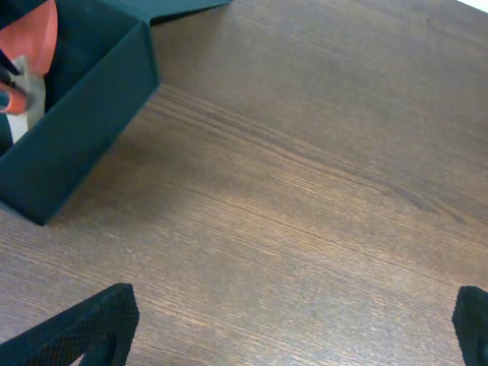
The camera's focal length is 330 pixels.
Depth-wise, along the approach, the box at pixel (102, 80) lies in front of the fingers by 8.0 inches.
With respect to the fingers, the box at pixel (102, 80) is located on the left.
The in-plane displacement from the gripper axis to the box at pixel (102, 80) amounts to 6.2 inches to the left and 1.4 inches up.
